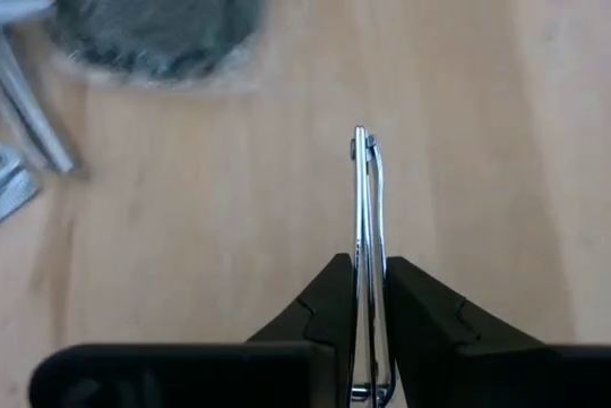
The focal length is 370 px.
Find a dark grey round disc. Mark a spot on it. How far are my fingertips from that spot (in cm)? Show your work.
Where the fingertips would meet: at (364, 269), depth ≈ 10.9 cm
Dark grey round disc: at (163, 40), depth ≈ 15.1 cm
Ahead = object depth - fingertip depth = 15.1 - 10.9 = 4.2 cm
Right of the fingertips ≈ -7.9 cm
Down from the fingertips ≈ -8.7 cm
Total distance = √(ahead² + right² + down²) = √(4.2² + (-7.9)² + (-8.7)²) = 12.5 cm
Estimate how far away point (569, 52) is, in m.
0.159
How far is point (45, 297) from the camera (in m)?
0.131
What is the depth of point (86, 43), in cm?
15.0
